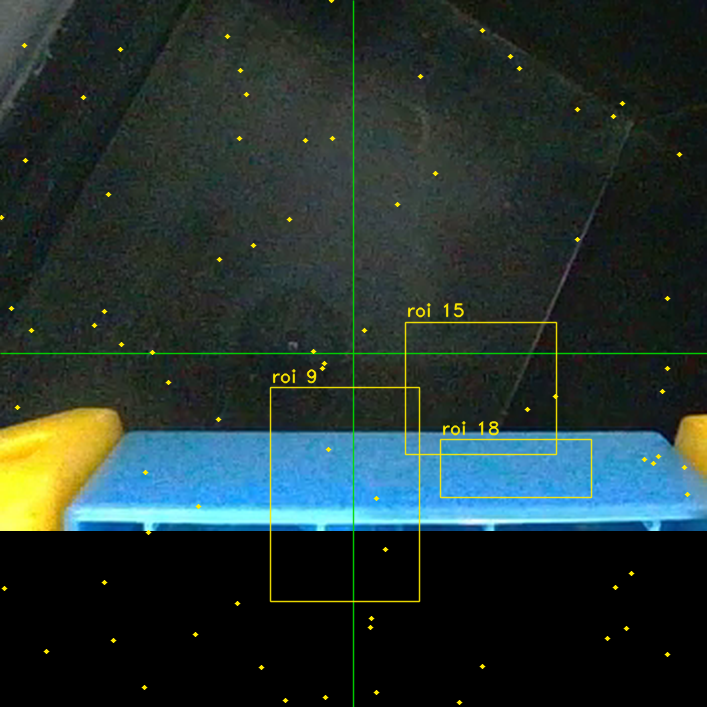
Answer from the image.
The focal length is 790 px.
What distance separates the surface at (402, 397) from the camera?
166 millimeters
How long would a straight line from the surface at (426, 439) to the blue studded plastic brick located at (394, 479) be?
9 millimeters
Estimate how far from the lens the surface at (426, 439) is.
87 millimeters
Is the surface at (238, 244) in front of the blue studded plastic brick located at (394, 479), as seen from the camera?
no
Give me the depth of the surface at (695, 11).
127 millimeters
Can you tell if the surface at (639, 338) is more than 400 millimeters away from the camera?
no
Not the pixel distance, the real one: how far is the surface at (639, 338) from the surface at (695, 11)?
60 millimeters
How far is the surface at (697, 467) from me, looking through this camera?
88 millimeters
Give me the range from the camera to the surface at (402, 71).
164 millimeters
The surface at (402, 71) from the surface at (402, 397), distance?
68 millimeters
